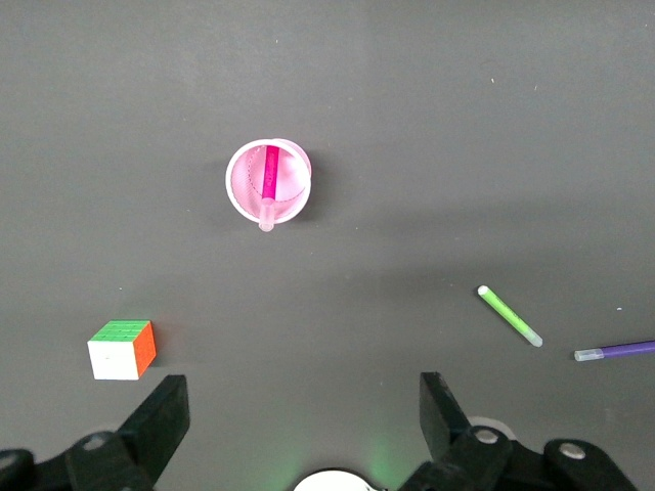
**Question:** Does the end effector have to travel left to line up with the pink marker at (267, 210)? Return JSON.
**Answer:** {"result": true}

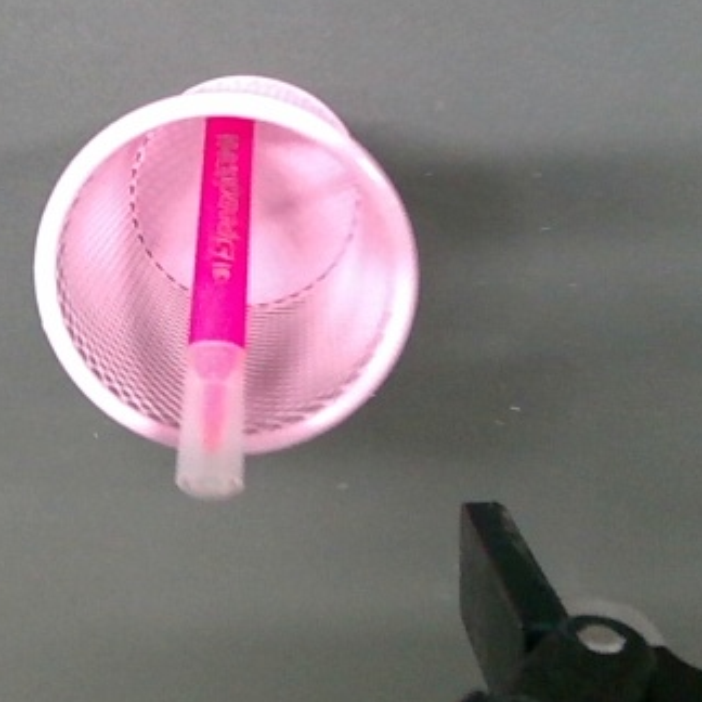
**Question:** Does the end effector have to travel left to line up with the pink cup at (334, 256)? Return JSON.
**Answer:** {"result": false}

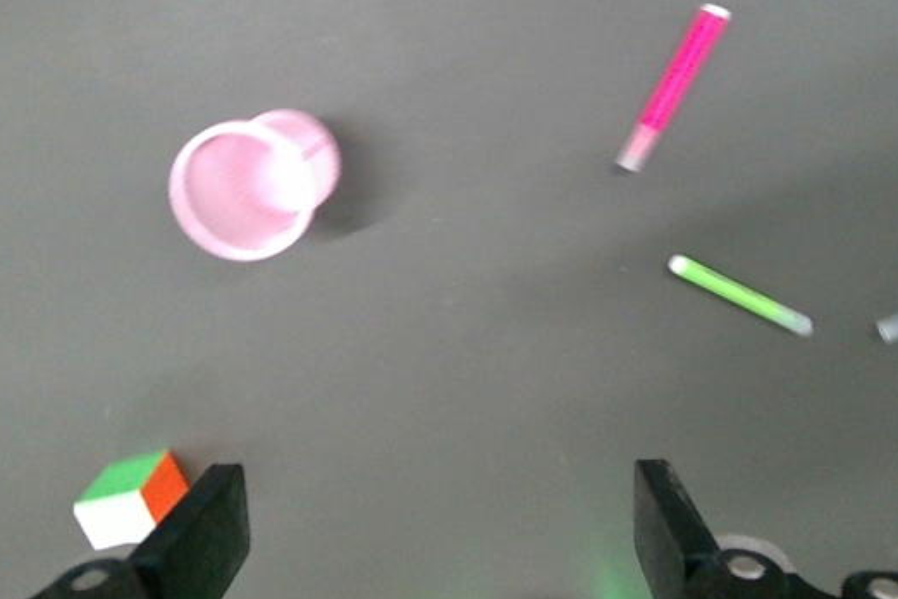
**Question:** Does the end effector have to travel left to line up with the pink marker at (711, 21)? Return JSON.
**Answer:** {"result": false}

